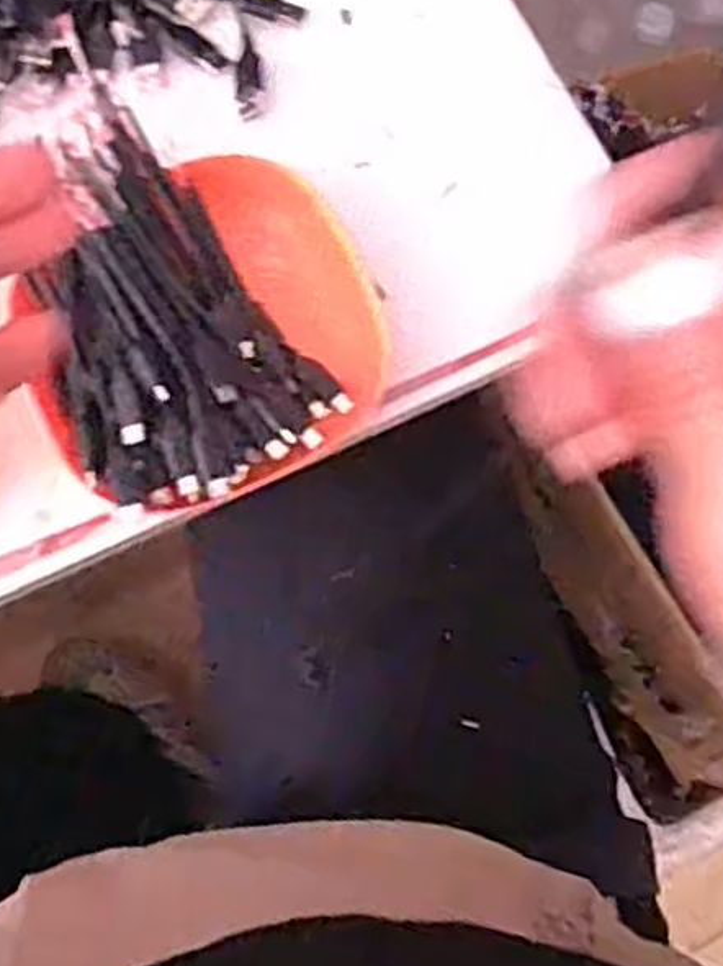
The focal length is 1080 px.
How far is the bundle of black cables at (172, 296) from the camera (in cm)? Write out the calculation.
Edges: (59, 25), (350, 409)
True span: about 19.6 cm
Apparent span = sqrt((350 - 59)^2 + (409 - 25)^2) = 482 px
Distance = focal length * true span / apparent span = 1080 * 19.6 / 482 = 43.9 cm
